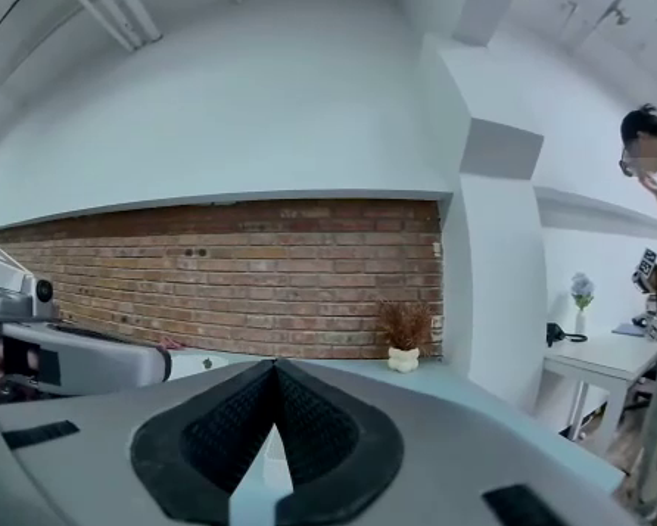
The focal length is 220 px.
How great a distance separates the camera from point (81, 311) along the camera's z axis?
0.788 metres

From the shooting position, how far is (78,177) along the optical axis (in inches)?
28.52

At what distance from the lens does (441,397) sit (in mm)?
582

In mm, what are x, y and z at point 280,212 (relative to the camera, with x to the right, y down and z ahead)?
(-205, -221, 942)

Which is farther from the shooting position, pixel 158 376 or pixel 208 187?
pixel 208 187

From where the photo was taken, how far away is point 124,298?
833mm

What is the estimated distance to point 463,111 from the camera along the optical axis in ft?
2.299

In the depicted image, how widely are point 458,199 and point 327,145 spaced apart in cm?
56.7

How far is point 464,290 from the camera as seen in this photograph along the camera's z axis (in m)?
0.830

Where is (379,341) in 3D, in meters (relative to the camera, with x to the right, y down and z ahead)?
(0.218, 0.324, 0.924)

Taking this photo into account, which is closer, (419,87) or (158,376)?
(158,376)

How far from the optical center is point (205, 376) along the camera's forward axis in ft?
0.267

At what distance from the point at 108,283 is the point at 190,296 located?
552mm

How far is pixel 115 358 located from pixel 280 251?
0.858m

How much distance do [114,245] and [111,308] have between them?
354 mm

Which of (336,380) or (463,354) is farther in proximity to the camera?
(463,354)

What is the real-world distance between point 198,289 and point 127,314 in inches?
17.87

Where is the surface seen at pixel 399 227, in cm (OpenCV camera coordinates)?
(31.6, -15.2, 97.9)

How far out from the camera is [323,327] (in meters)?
0.912

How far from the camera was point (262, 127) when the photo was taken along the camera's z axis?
0.832m

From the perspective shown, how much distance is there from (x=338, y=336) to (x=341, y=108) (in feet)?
3.227
